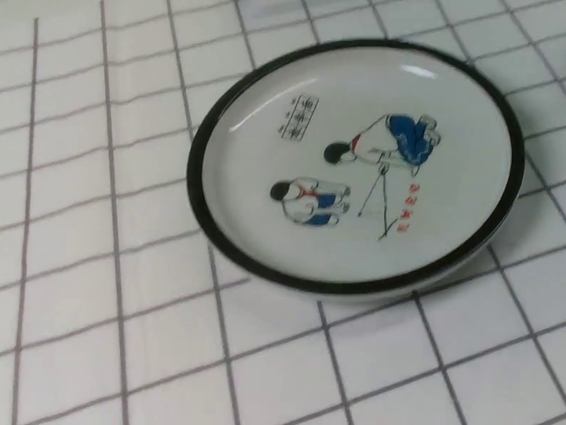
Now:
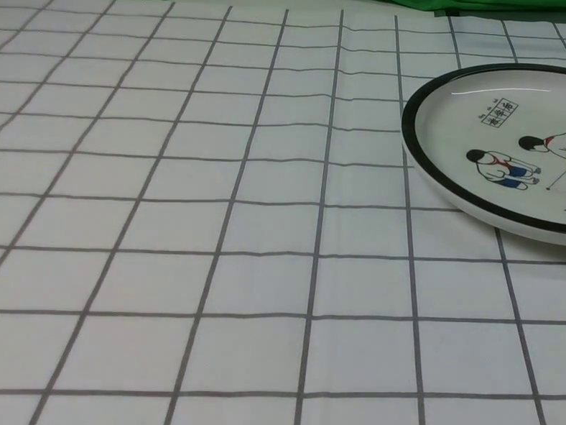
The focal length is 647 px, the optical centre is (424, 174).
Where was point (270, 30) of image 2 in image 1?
[21, 60]
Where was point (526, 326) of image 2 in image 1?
[353, 408]
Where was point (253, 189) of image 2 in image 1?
[40, 321]
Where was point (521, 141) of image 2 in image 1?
[327, 153]
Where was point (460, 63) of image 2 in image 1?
[249, 49]
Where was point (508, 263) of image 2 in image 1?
[330, 328]
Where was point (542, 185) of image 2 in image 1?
[353, 212]
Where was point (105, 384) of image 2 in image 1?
out of view
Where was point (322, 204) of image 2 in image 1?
[121, 317]
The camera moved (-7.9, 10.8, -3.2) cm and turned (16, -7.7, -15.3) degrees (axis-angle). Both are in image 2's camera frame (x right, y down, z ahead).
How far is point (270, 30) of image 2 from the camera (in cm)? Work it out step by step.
Match in image 1: (21, 60)
Lens distortion: small
Without the rotation = (21, 60) rotated by (-16, 7.7, 15.3) degrees = (158, 160)
Shift in y = 160 − 30 = 130 px
Pixels from centre = 160 − 174 = -14 px
Depth = (focal length × move down − pixels from centre × move ahead) / shift = (647 × 10.8 − (-14) × (-3.2)) / 130 = (6987.6 − 44.8) / 130 = 6942.8 / 130 = 53.4 cm
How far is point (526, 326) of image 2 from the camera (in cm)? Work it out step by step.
Match in image 1: (353, 408)
Lens distortion: small
Without the rotation = (353, 408) rotated by (-16, 7.7, 15.3) degrees = (342, 614)
Shift in y = 614 − 326 = 288 px
Pixels from centre = 614 − 174 = 440 px
Depth = (focal length × move down − pixels from centre × move ahead) / shift = (647 × 10.8 − 440 × (-3.2)) / 288 = (6987.6 − (-1408)) / 288 = 8395.6 / 288 = 29.2 cm
